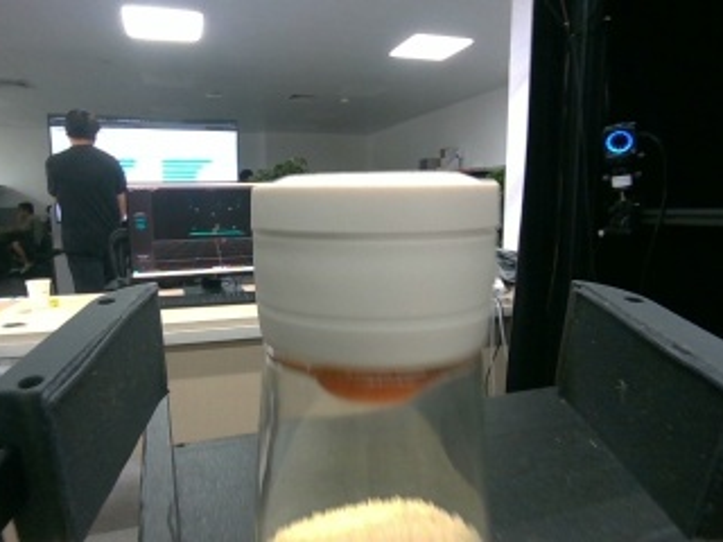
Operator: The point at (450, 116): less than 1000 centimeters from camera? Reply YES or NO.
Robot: YES
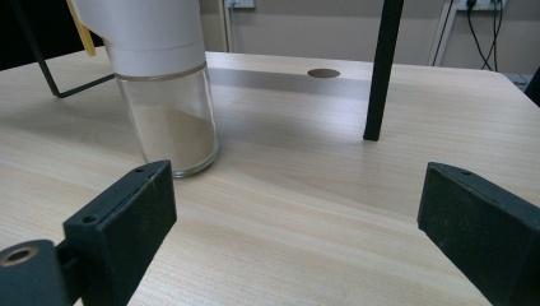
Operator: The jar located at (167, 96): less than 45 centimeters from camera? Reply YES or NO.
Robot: YES
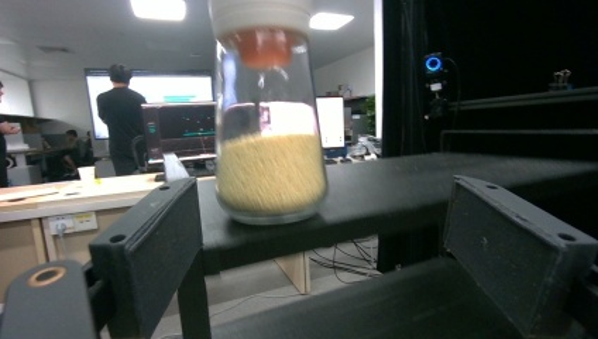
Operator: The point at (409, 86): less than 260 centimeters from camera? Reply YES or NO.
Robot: YES
